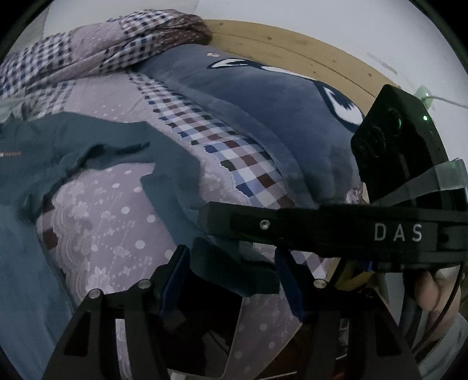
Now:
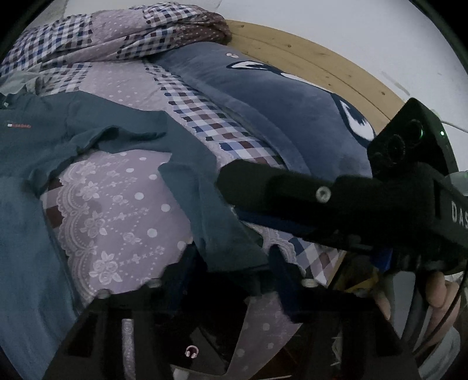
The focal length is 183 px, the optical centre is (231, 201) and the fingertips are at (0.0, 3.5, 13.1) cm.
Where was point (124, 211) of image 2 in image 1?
[113, 226]
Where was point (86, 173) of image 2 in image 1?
[76, 193]
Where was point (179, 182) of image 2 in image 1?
[161, 192]
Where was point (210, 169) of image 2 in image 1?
[194, 175]
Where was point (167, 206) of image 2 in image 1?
[152, 217]
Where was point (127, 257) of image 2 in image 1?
[118, 269]
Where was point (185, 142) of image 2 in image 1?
[170, 150]
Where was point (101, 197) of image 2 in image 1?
[90, 215]
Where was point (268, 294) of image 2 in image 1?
[262, 295]
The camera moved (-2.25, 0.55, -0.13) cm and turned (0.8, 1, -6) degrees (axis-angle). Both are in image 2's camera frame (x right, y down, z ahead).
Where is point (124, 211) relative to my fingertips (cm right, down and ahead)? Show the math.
In image 1: (113, 226)
Lens distortion: too large to triangulate
Estimated depth ~ 16.4 cm
Right of the camera ~ -11.0 cm
Down from the camera ~ 1.0 cm
From the fingertips = (right, down, depth) - fingertips = (-11.0, 1.0, 16.4) - (0.0, 3.5, 13.1) = (-11.0, -2.5, 3.3) cm
If I closed now, would that point be between the fingertips? no
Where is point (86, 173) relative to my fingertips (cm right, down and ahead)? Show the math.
In image 1: (76, 193)
Lens distortion: too large to triangulate
Estimated depth ~ 16.6 cm
Right of the camera ~ -17.5 cm
Down from the camera ~ -3.4 cm
From the fingertips = (right, down, depth) - fingertips = (-17.5, -3.4, 16.6) - (0.0, 3.5, 13.1) = (-17.5, -6.9, 3.5) cm
If I closed now, would that point be between the fingertips? no
